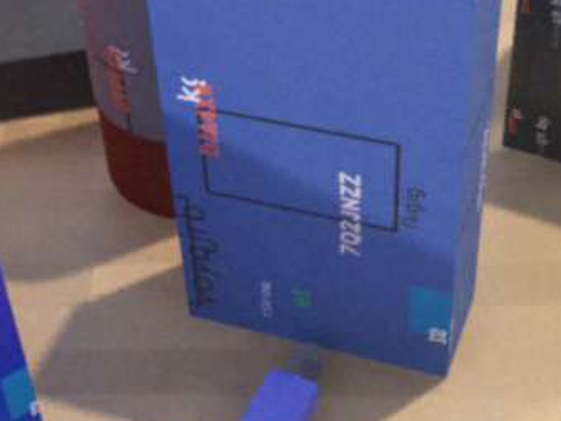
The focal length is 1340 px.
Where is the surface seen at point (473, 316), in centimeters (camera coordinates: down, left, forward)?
(3.7, -6.8, 47.6)

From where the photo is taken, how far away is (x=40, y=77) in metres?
0.554

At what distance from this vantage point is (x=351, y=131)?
1.294 feet

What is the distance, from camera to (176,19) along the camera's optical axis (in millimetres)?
387

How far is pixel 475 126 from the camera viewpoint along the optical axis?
1.296ft

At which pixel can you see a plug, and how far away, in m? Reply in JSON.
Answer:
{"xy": [284, 400], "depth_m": 0.438}

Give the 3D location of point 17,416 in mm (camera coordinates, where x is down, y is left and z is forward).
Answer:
(59, 76, 379)

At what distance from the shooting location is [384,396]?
452 mm

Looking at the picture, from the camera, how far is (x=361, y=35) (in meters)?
0.370

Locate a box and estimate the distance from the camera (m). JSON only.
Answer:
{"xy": [328, 86], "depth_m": 0.386}

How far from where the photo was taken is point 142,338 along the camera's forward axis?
475mm

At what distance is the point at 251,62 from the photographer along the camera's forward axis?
0.389 m
